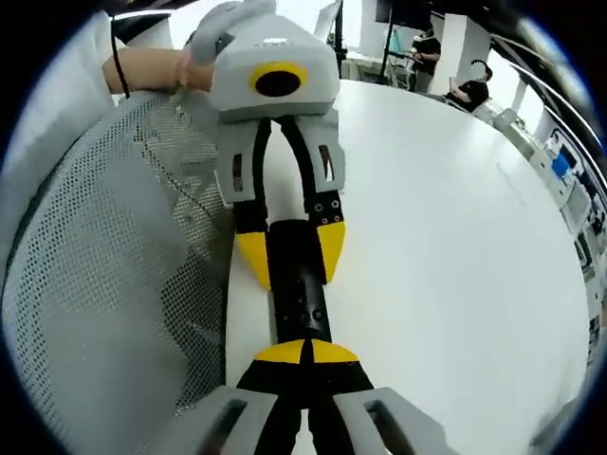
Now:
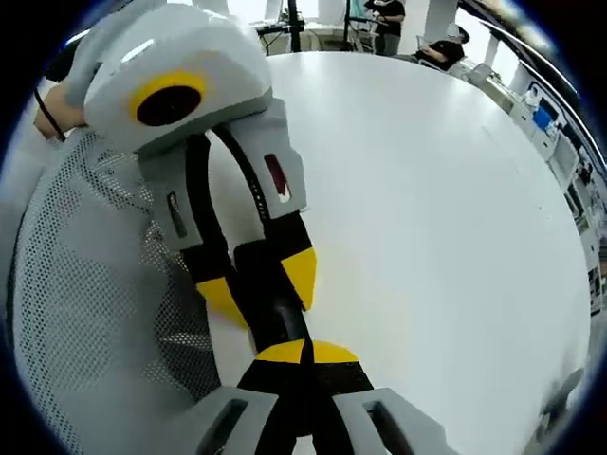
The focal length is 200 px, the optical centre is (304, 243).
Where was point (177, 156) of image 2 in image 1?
[251, 129]
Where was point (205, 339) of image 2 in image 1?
[223, 298]
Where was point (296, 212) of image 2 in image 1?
[335, 191]
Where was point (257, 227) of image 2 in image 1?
[294, 207]
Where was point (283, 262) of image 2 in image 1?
[318, 228]
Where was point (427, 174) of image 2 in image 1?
[442, 195]
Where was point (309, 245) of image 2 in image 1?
[342, 220]
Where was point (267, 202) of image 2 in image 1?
[315, 179]
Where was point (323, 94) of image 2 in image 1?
[360, 117]
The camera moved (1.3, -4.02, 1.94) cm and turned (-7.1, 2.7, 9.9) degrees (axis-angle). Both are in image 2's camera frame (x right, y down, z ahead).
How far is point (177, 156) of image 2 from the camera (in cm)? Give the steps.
Same point in image 1: (251, 129)
Lens distortion: too large to triangulate
Estimated depth ≈ 8.3 cm
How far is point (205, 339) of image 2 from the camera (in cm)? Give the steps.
Same point in image 1: (223, 298)
Lens distortion: too large to triangulate
Estimated depth ≈ 13.5 cm
